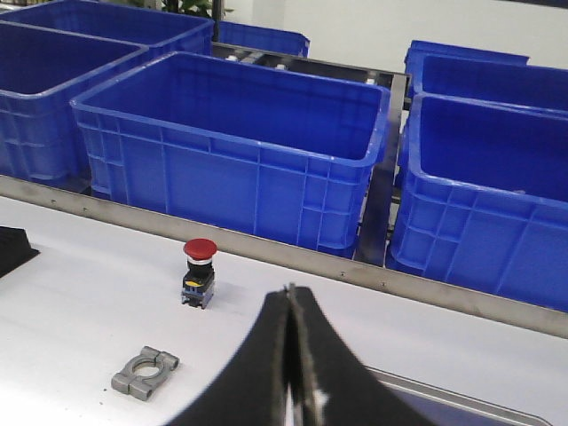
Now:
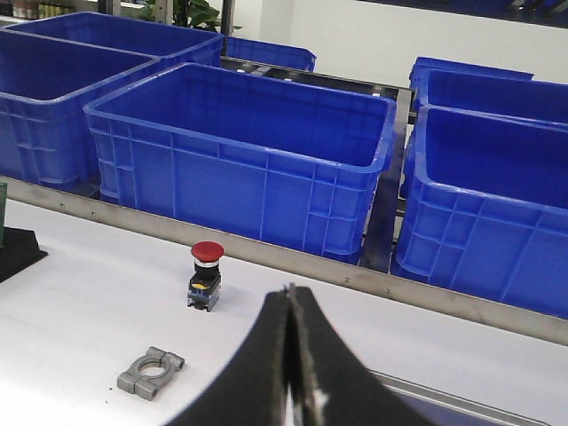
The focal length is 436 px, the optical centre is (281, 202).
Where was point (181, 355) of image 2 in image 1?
[175, 354]
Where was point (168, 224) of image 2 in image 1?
[160, 220]
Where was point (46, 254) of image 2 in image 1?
[38, 252]
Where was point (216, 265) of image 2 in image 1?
[209, 263]
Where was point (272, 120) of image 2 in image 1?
[264, 110]
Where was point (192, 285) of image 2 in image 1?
[185, 282]
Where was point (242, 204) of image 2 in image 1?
[235, 199]
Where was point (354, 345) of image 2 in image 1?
[349, 340]
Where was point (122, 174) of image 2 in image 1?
[113, 169]
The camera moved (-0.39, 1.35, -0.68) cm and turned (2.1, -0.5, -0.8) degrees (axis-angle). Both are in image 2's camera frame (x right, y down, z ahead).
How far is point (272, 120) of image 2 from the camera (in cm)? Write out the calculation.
Match in image 1: (264, 110)
Lens distortion: small
Corrected for the turn = (264, 110) rotated by (-2.1, 0.5, 0.8) degrees = (269, 126)
Parallax in y = 126 - 120 = 6 px, too small to triangulate
Depth by eye ≈ 86.5 cm
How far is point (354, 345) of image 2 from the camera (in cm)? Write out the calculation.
Match in image 1: (349, 340)
Lens distortion: small
Corrected for the turn = (349, 340) rotated by (-2.1, 0.5, 0.8) degrees = (352, 359)
Parallax in y = 359 - 345 = 14 px
Pixels from centre = 359 - 202 = 157 px
Depth = (focal length * move down - pixels from centre * move ahead) / parallax = (436 * 1.35 - 157 * (-0.68)) / 14 = (588.6 - (-106.76)) / 14 = 695.36 / 14 = 49.7 cm
